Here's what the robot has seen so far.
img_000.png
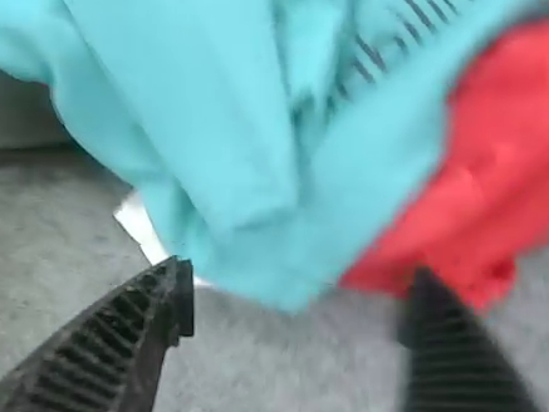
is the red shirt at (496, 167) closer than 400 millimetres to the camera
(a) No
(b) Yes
(b) Yes

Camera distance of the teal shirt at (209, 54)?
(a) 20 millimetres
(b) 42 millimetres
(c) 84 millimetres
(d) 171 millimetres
(d) 171 millimetres

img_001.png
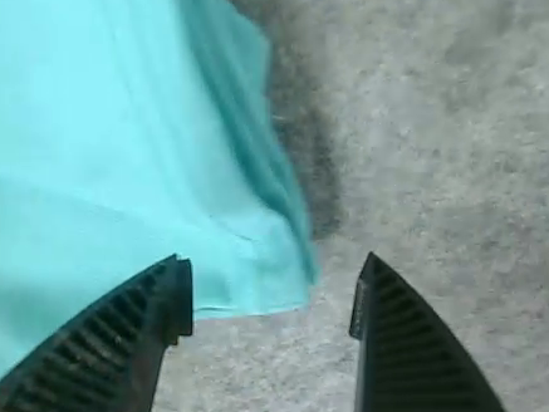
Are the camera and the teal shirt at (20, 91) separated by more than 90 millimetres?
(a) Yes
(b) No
(a) Yes

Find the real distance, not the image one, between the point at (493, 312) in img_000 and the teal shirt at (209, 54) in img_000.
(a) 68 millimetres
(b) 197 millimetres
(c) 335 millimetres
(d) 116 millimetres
(b) 197 millimetres

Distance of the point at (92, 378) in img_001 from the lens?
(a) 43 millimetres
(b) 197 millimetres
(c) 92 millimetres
(c) 92 millimetres

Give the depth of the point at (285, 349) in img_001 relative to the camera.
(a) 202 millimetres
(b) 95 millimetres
(a) 202 millimetres

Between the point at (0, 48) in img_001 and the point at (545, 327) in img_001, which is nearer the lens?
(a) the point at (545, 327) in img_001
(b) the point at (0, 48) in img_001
(b) the point at (0, 48) in img_001

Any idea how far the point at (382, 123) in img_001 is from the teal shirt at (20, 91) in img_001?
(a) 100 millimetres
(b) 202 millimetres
(a) 100 millimetres

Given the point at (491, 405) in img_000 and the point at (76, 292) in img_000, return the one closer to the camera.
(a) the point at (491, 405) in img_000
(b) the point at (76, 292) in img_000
(a) the point at (491, 405) in img_000

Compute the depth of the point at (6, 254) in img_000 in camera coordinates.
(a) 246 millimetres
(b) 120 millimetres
(a) 246 millimetres

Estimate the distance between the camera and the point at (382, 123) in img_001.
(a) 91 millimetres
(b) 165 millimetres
(b) 165 millimetres

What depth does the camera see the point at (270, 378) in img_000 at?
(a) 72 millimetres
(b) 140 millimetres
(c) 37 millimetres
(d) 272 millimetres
(d) 272 millimetres

